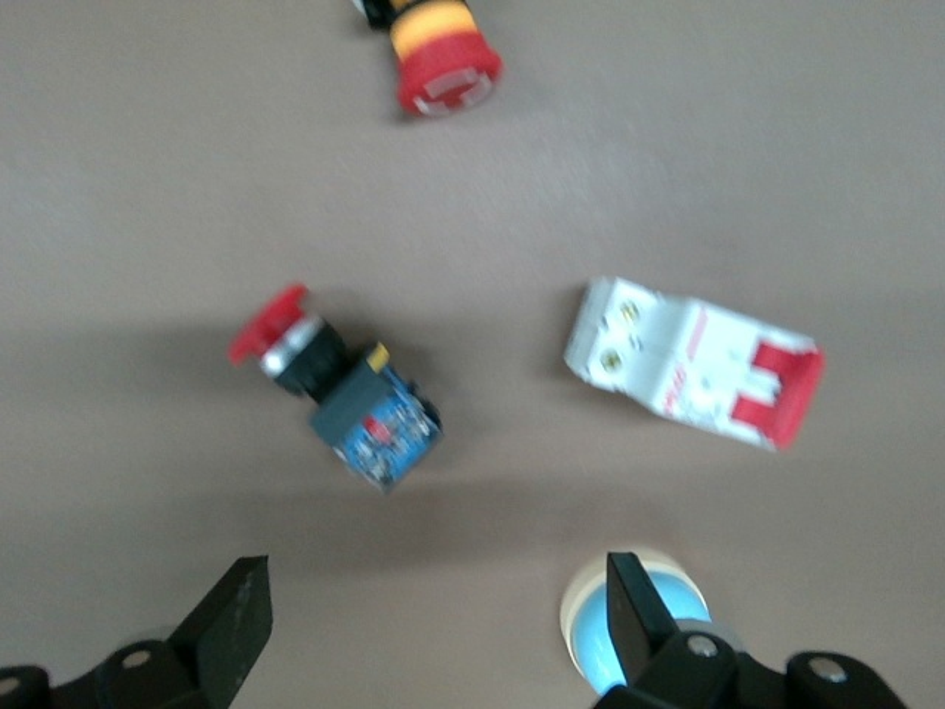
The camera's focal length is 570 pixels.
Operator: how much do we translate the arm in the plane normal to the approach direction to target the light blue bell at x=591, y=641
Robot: 57 millimeters to the right; 61 millimeters down.
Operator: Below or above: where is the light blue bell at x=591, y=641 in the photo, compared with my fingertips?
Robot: Below.
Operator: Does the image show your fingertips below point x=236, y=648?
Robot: No.
